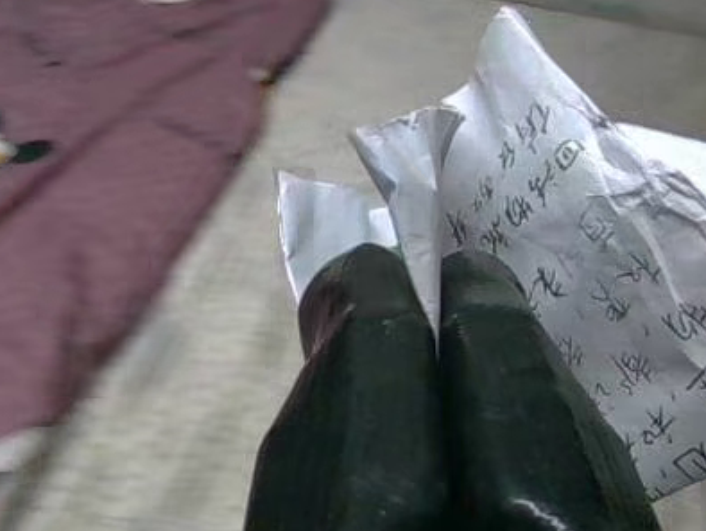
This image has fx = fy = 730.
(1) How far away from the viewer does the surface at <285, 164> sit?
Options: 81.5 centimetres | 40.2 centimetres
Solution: 81.5 centimetres
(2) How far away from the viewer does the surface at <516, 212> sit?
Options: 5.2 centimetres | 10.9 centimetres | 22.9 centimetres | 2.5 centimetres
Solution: 10.9 centimetres
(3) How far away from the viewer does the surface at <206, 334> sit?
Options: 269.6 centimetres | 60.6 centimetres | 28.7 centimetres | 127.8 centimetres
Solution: 60.6 centimetres
